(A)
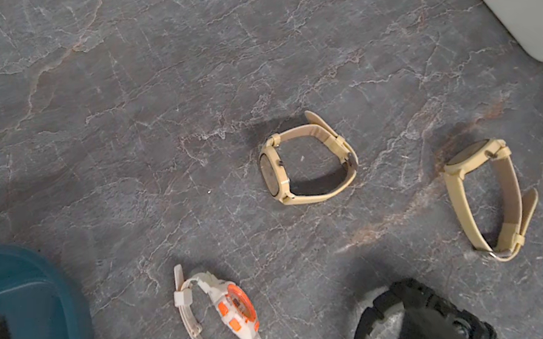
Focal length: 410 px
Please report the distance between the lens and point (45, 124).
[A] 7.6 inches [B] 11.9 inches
B
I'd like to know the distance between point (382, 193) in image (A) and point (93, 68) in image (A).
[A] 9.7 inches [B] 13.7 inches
A
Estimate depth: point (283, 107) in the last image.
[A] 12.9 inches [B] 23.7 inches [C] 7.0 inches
A
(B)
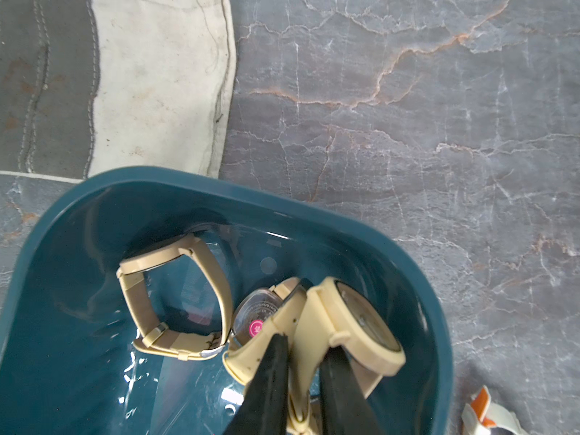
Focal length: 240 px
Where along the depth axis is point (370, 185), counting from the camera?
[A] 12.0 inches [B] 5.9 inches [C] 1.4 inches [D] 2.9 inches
B
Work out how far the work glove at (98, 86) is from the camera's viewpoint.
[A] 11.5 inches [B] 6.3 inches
B
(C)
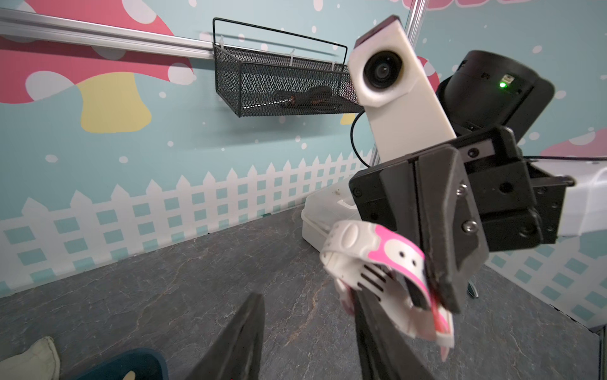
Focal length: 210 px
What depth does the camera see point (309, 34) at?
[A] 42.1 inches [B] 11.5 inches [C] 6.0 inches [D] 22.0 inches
D
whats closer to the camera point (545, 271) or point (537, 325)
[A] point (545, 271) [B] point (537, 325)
B
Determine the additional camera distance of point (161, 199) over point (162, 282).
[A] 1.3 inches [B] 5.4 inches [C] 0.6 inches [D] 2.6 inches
D
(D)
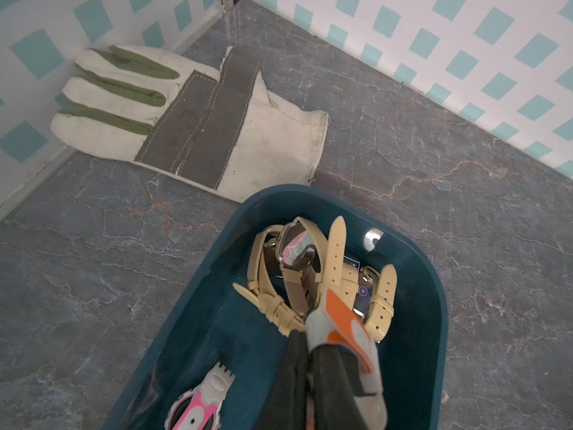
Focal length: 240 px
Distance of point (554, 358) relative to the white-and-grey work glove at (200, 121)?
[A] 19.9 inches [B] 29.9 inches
A
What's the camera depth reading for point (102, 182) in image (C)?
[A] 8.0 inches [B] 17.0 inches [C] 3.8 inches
B
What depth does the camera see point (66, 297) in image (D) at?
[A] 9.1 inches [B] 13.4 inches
A
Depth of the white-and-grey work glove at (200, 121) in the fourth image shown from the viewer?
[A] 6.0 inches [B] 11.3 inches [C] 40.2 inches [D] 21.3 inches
B
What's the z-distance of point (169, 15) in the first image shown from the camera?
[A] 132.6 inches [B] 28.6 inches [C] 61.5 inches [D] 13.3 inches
D
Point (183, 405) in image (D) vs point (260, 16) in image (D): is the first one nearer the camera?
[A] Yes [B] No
A
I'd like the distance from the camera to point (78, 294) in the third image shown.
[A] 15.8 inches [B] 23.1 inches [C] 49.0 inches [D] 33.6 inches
A
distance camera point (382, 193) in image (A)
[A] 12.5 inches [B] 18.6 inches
A
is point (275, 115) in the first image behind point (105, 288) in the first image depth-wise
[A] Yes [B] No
A
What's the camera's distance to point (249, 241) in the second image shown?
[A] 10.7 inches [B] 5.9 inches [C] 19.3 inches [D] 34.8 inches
B
